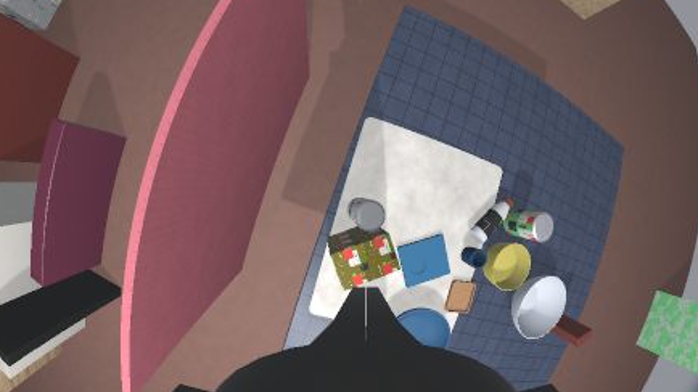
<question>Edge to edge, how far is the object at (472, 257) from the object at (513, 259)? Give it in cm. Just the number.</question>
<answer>2.1</answer>
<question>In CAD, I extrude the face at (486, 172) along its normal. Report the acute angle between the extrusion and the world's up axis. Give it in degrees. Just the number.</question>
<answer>0</answer>
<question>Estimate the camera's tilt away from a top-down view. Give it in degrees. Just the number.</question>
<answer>6</answer>
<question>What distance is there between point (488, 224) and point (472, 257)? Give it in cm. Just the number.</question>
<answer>8.5</answer>
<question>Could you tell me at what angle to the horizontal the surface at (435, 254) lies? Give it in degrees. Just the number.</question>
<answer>0</answer>
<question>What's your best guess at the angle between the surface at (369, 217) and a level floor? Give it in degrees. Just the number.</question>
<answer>1</answer>
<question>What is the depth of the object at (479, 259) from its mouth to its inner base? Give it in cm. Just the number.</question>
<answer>4.7</answer>
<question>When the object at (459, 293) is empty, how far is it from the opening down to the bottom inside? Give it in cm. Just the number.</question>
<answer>0.9</answer>
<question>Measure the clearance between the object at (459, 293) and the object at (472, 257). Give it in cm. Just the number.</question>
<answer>4.4</answer>
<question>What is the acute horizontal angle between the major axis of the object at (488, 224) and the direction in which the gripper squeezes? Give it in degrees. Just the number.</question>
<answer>42</answer>
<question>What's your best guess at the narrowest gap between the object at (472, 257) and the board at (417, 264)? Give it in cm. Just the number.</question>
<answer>3.7</answer>
